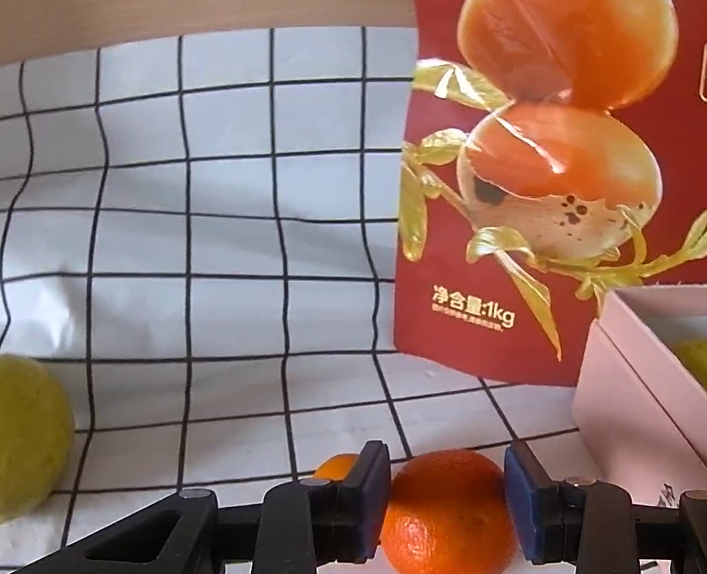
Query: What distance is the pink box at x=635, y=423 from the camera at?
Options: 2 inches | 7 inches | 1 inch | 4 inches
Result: 7 inches
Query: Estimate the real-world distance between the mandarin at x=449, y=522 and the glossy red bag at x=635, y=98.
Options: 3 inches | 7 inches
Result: 7 inches
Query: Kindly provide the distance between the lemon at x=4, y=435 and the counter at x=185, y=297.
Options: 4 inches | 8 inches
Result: 4 inches
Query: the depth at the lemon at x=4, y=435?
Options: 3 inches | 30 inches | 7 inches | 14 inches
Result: 7 inches
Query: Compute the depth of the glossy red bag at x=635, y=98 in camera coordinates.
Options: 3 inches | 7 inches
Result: 7 inches
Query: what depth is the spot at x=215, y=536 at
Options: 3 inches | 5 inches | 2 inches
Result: 3 inches
